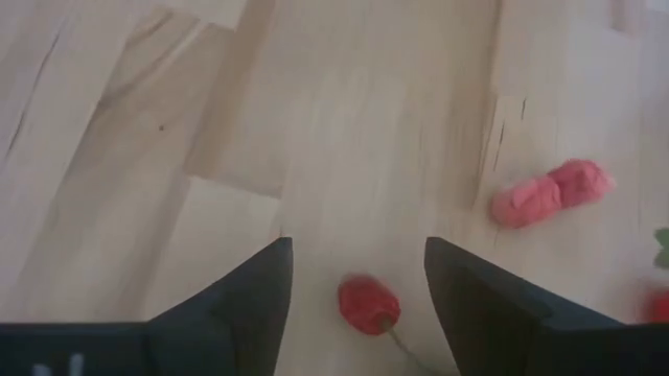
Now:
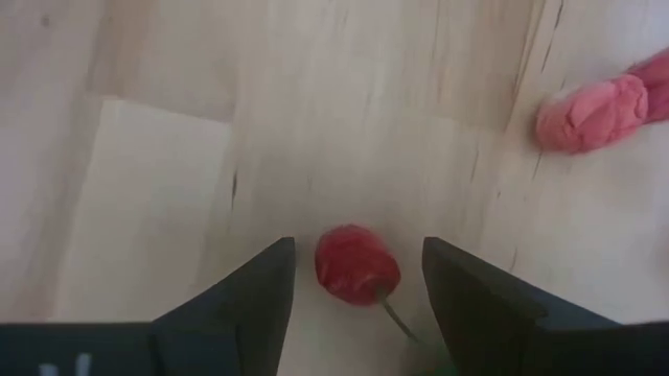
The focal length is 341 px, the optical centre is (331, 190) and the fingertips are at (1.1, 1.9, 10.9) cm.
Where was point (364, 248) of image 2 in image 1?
[373, 290]
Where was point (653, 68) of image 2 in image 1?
[561, 172]
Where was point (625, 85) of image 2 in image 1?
[543, 182]
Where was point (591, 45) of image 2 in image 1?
[524, 154]
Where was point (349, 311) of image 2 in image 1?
[363, 339]
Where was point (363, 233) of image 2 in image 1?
[372, 280]
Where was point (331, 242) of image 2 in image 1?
[349, 285]
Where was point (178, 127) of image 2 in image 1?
[242, 201]
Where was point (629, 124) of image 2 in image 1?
[550, 208]
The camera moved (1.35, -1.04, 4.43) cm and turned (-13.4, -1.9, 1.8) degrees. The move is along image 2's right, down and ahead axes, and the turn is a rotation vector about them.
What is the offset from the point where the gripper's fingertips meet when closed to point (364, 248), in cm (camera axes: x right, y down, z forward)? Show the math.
In image 1: (373, 290)
Lens distortion: small
Corrected for the turn = (373, 290) rotated by (13.4, 1.9, -1.8) degrees = (385, 206)
Shift in y = 206 - 248 = -42 px
Pixels from centre = 206 - 190 = 16 px
Depth = (focal length × move down - pixels from centre × move ahead) / shift = (341 × (-1.04) - 16 × 4.43) / (-42) = (-354.64 - 70.88) / (-42) = -425.52 / (-42) = 10.1 cm
Right of the camera = (x - centre x) × depth / focal length = (364 - 331) × 10.1 / 341 = 1.0 cm
Down from the camera = (y - centre y) × depth / focal length = (248 - 190) × 10.1 / 341 = 1.7 cm
From the fingertips = (right, down, depth) - fingertips = (1.0, 1.7, 10.1) - (1.1, 1.9, 10.9) = (-0.1, -0.2, -0.8) cm
Between the fingers? yes
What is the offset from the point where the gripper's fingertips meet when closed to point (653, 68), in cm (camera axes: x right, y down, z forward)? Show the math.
In image 1: (561, 172)
Lens distortion: small
Corrected for the turn = (561, 172) rotated by (13.4, 1.9, -1.8) degrees = (587, 80)
Shift in x = 587 - 653 = -66 px
Pixels from centre = 587 - 331 = 256 px
Depth = (focal length × move right - pixels from centre × move ahead) / shift = (341 × 1.35 - 256 × 4.43) / (-66) = (460.35 - 1134.08) / (-66) = -673.73 / (-66) = 10.2 cm
Right of the camera = (x - centre x) × depth / focal length = (653 - 331) × 10.2 / 341 = 9.6 cm
Down from the camera = (y - centre y) × depth / focal length = (68 - 190) × 10.2 / 341 = -3.6 cm
From the fingertips = (right, down, depth) - fingertips = (9.6, -3.6, 10.2) - (1.1, 1.9, 10.9) = (8.5, -5.5, -0.7) cm
Between the fingers? no
